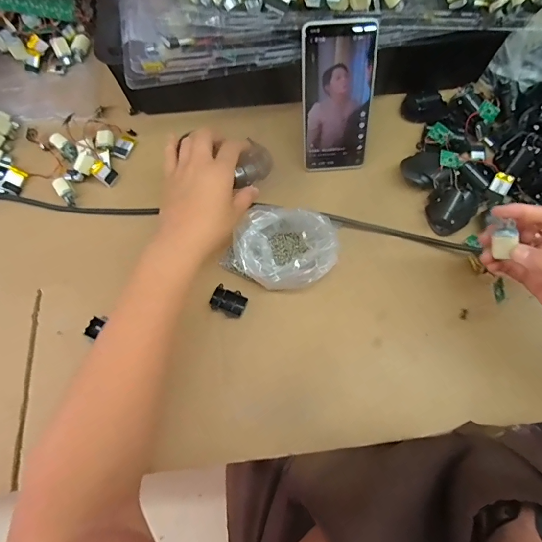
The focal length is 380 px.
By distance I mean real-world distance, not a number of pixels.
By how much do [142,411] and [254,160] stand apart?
0.919 feet

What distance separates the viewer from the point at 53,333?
1.424 ft

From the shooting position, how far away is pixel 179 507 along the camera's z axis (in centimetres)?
101.1

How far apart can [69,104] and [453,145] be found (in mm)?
531

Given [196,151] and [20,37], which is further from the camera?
[20,37]

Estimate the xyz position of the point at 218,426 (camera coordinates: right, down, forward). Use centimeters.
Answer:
(-5.4, 16.2, 41.4)

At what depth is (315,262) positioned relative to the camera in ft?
1.329

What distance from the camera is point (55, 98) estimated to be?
550 mm

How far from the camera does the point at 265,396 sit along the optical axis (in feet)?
1.441

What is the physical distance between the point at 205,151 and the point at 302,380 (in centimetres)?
27.7

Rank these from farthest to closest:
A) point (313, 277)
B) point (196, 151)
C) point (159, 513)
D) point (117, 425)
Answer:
point (159, 513) → point (313, 277) → point (196, 151) → point (117, 425)

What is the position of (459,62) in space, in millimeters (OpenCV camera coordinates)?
(257, -284, 500)

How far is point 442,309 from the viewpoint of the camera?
444mm

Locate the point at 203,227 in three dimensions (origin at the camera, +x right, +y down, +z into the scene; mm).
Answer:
(-65, -43, 374)

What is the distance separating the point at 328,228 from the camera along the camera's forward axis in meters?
0.409

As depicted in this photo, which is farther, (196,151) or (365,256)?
(365,256)

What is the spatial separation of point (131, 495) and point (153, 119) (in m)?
0.440

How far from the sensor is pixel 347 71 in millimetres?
400

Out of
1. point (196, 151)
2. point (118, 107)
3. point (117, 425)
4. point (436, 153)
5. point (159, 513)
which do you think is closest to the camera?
point (117, 425)

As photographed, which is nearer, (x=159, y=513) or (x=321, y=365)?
(x=321, y=365)

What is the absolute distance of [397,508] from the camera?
0.960 feet

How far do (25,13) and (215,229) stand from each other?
1.452 feet

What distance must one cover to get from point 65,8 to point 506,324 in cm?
70.0
